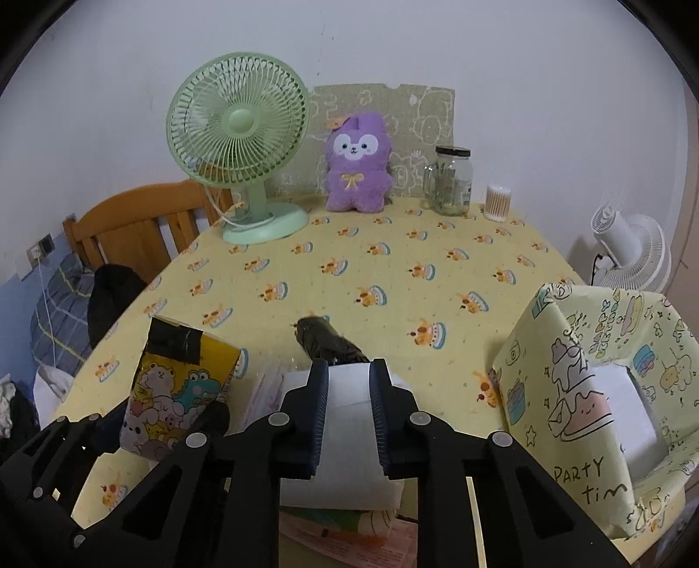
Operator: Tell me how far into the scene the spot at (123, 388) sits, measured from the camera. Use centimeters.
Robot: 20 centimeters.
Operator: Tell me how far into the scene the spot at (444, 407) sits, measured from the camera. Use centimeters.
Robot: 19 centimeters.
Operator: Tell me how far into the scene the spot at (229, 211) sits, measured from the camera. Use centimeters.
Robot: 61 centimeters.
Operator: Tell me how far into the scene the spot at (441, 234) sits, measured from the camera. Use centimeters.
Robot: 43 centimeters.
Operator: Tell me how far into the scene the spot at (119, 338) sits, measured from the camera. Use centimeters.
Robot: 26 centimeters.
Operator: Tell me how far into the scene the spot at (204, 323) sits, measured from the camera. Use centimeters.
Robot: 28 centimeters.
